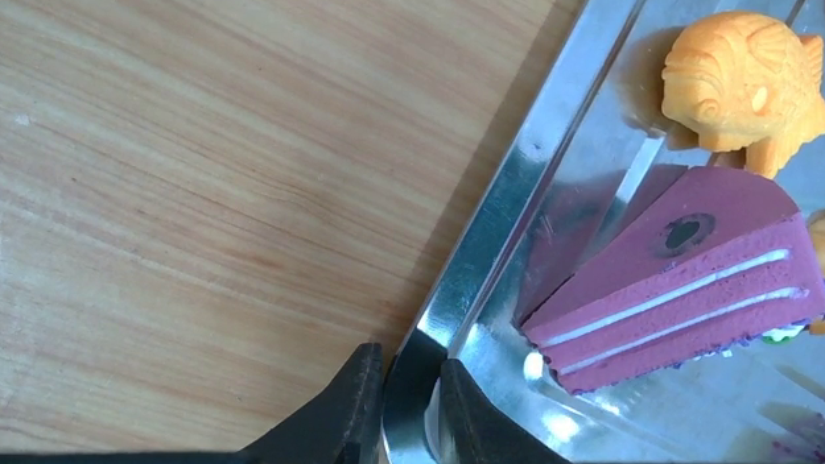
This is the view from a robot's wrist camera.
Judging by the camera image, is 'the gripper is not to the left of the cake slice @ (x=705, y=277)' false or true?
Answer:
False
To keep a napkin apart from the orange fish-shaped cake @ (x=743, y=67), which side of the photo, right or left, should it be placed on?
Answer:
Left
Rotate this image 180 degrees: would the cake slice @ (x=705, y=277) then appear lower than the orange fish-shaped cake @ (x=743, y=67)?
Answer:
No
